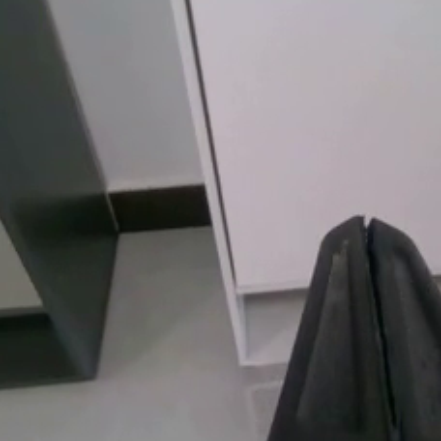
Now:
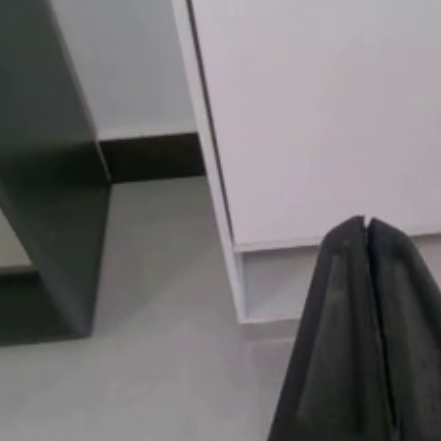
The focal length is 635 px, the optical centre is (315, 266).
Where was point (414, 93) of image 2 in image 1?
[405, 141]
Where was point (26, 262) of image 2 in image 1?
[37, 302]
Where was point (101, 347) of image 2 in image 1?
[106, 389]
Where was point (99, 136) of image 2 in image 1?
[109, 187]
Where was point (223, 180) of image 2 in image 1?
[225, 217]
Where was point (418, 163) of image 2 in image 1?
[411, 207]
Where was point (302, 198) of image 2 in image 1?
[301, 241]
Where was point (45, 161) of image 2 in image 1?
[58, 208]
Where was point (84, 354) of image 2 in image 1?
[88, 397]
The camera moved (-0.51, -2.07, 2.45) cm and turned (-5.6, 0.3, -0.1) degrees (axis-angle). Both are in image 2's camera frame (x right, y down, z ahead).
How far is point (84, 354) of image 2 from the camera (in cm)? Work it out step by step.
In image 1: (88, 397)
Lens distortion: small
Without the rotation = (88, 397) rotated by (5.6, -0.3, 0.1) degrees = (88, 333)
Shift in y = 333 - 354 = -21 px
Pixels from centre = 333 - 266 = 67 px
Depth = (focal length * move down - pixels from centre * move ahead) / shift = (635 * (-2.07) - 67 * 2.45) / (-21) = (-1314.45 - 164.15) / (-21) = -1478.6 / (-21) = 70.4 cm
